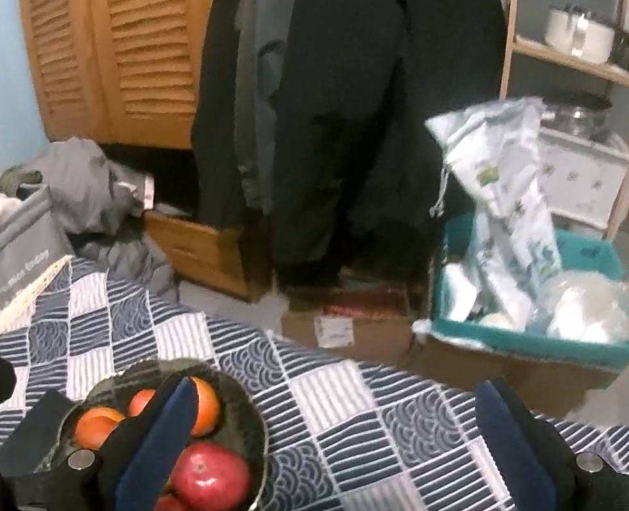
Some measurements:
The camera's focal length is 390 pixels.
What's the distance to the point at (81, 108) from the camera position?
88.0 centimetres
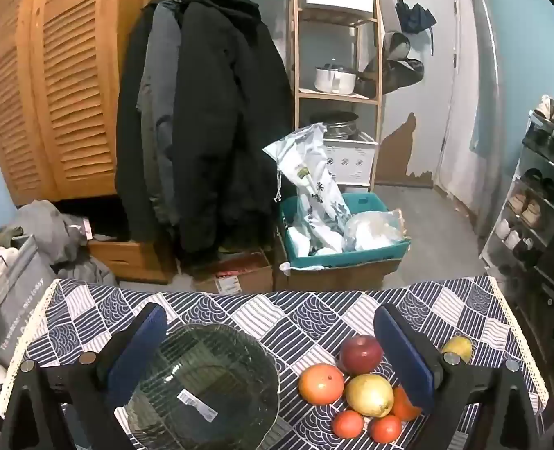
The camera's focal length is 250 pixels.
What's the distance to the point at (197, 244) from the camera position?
65.4 centimetres
